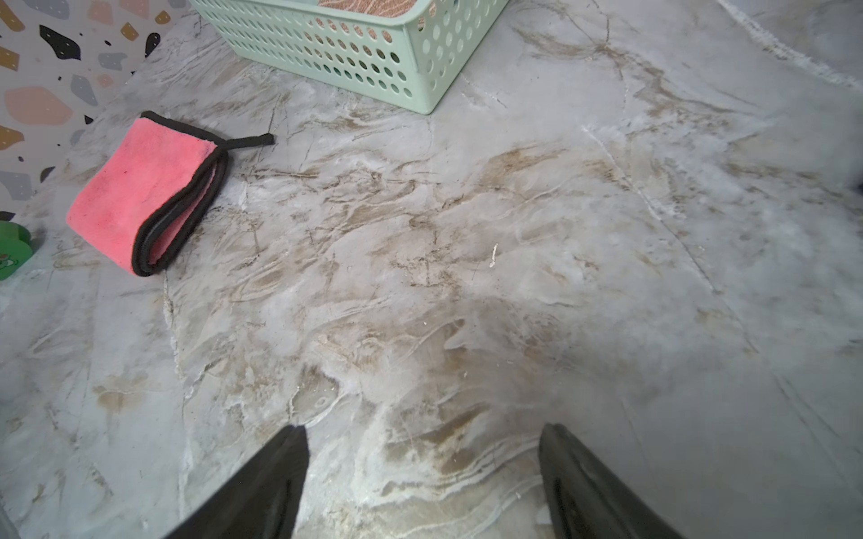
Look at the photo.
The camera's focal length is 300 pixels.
Test item: indicate whether the mint green perforated basket at (397,60) is located left or right of the gripper. Answer in a sentence.
Answer:
To line up with the mint green perforated basket at (397,60), the gripper must shift left.
Test item: indicate whether the pink cloth at (151,167) is located left or right of the gripper. Answer in a sentence.
Answer:
To line up with the pink cloth at (151,167), the gripper must shift left.
Along the approach axis only, how far from the fingertips to the mint green perforated basket at (397,60)? Answer in a sentence.
Answer:
Moving straight along its axis, the tool tip reaches the level of the mint green perforated basket at (397,60) after 218mm.
